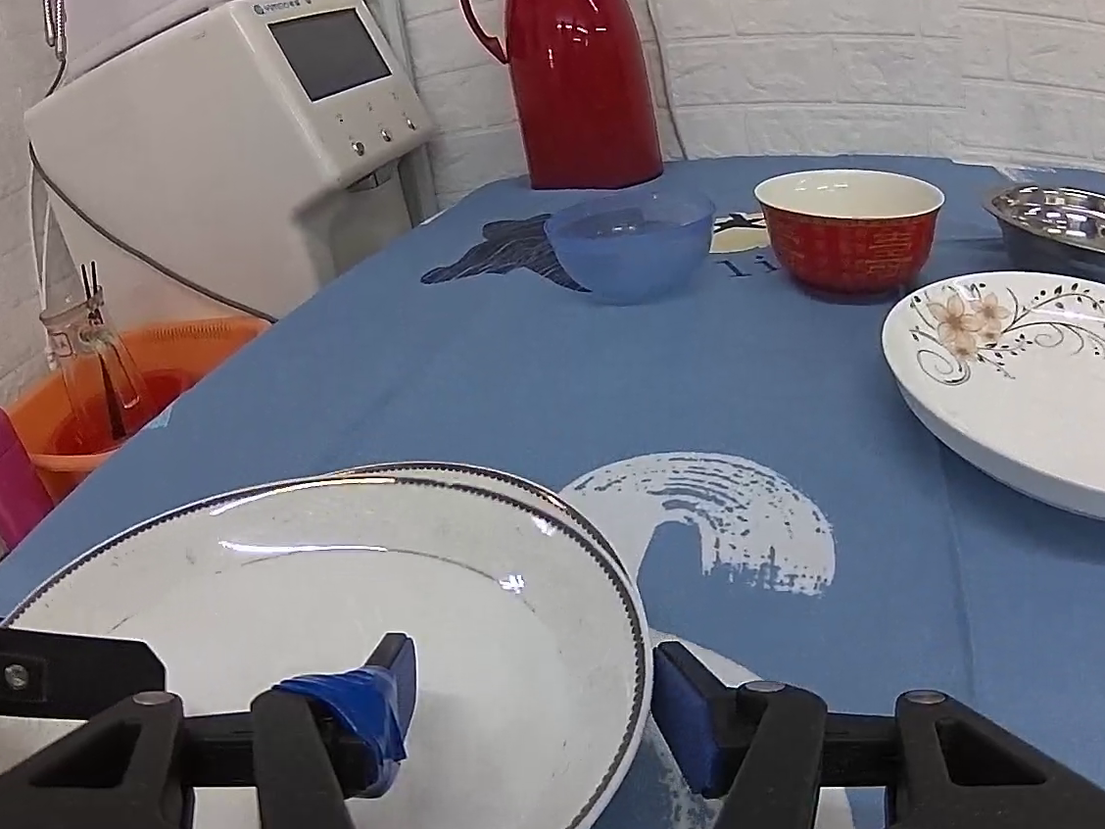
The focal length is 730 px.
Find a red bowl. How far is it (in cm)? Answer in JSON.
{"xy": [845, 229], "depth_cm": 32.9}
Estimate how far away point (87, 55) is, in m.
0.64
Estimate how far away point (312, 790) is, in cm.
6.8
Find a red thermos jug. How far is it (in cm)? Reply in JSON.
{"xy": [574, 48], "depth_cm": 61.8}
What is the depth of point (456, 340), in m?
0.41
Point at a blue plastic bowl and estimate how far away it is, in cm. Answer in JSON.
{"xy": [634, 243], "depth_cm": 37.9}
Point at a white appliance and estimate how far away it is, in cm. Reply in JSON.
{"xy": [236, 146], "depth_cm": 63.9}
